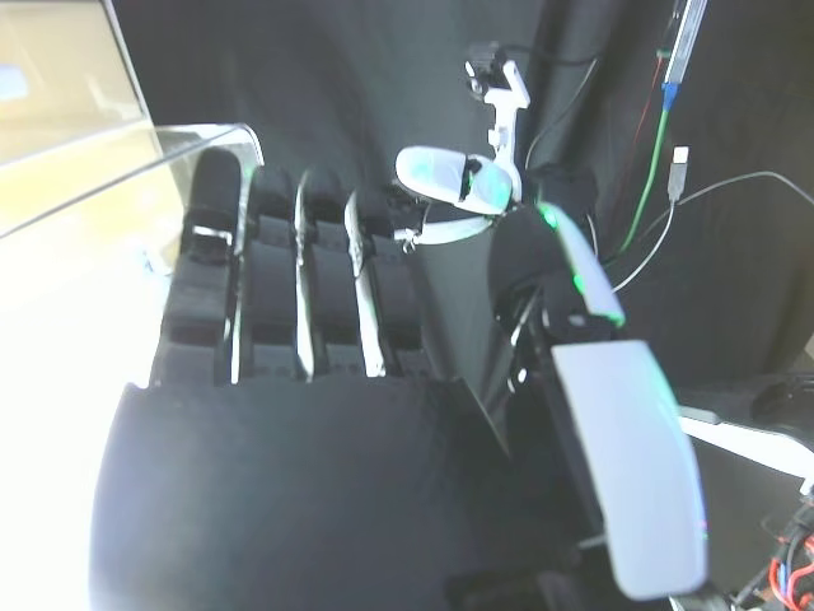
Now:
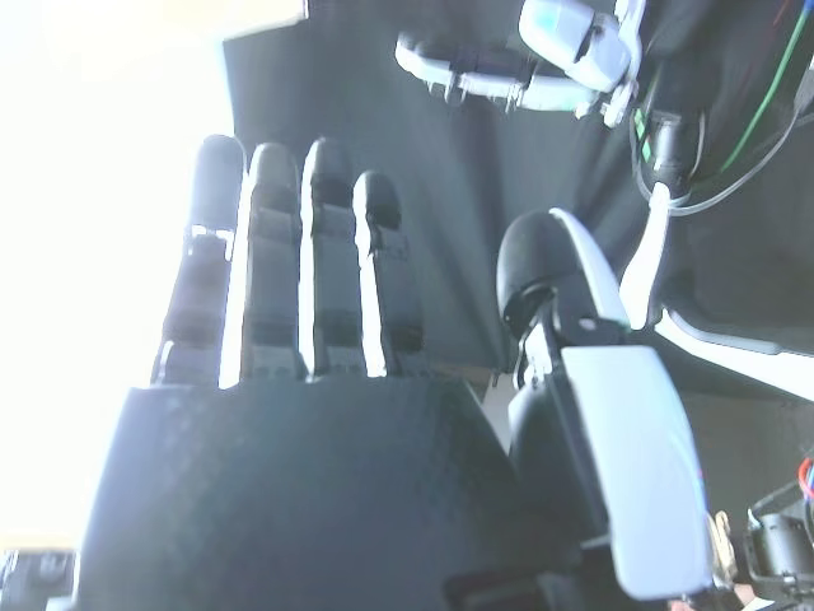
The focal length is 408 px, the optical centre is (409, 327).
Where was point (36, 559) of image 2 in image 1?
out of view
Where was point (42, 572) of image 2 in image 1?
out of view
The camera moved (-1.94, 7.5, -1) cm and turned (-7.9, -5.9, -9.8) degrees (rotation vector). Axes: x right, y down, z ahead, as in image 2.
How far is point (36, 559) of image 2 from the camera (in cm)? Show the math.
Same point in image 1: out of view, so can't triangulate
Depth by eye ≈ 29.6 cm
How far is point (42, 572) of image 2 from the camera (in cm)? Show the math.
Same point in image 1: out of view, so can't triangulate
Depth by eye ≈ 29.3 cm
